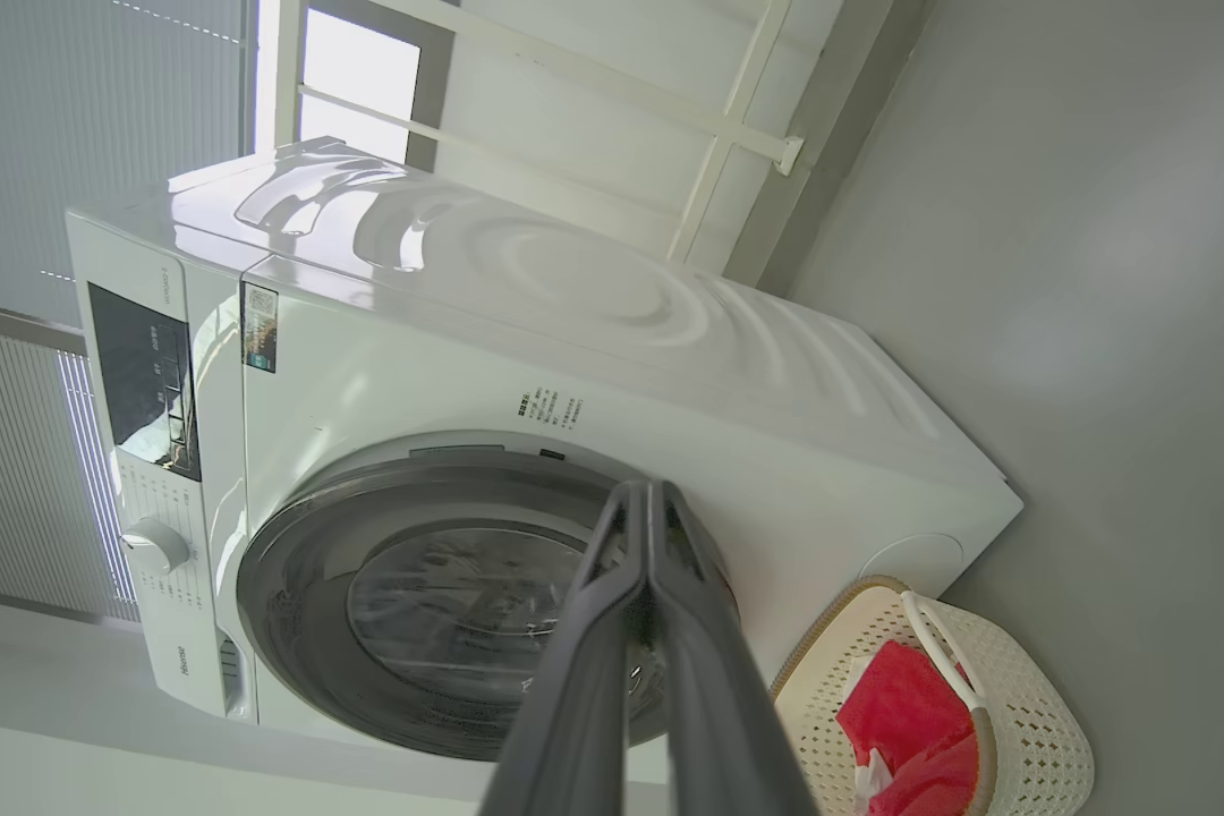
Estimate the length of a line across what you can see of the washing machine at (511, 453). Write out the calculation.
Real span ≈ 64.4 cm
Edge pixels: (405, 751), (590, 234)
Span in the image = √((590 − 405)² + (751 − 234)²) = 549 px
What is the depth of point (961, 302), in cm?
72.0
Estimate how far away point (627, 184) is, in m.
1.17
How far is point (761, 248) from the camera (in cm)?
117.3
